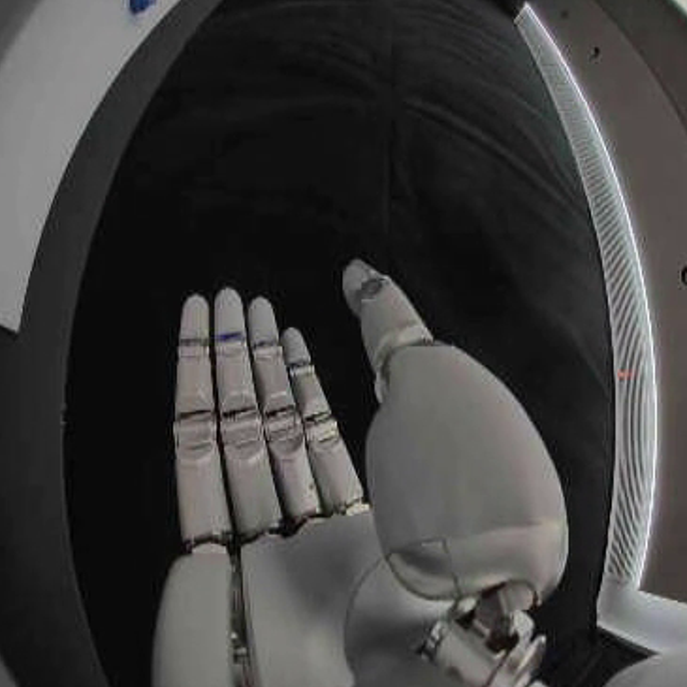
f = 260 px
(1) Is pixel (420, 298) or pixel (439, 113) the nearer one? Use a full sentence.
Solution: Measured from the camera, the closer of pixel (420, 298) and pixel (439, 113) is pixel (420, 298).
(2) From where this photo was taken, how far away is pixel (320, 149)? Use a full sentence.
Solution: From the viewpoint of this photo, pixel (320, 149) is 0.57 m away.
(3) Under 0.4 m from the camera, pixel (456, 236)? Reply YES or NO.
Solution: NO
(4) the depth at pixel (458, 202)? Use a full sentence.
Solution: The z-distance from the camera to pixel (458, 202) is 0.62 m.
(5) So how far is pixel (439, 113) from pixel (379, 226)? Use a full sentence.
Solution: A straight line from pixel (439, 113) to pixel (379, 226) would be 0.44 m long.
